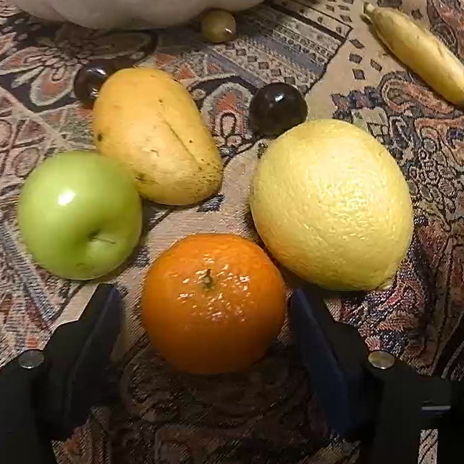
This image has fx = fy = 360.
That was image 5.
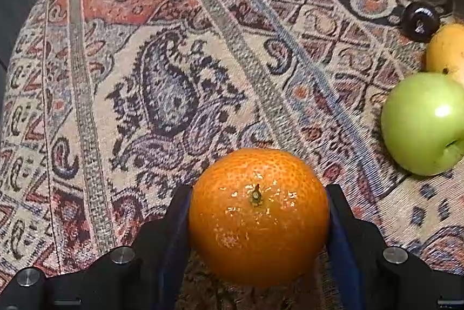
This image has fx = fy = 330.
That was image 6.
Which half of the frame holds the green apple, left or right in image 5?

left

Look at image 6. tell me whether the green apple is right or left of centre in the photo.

right

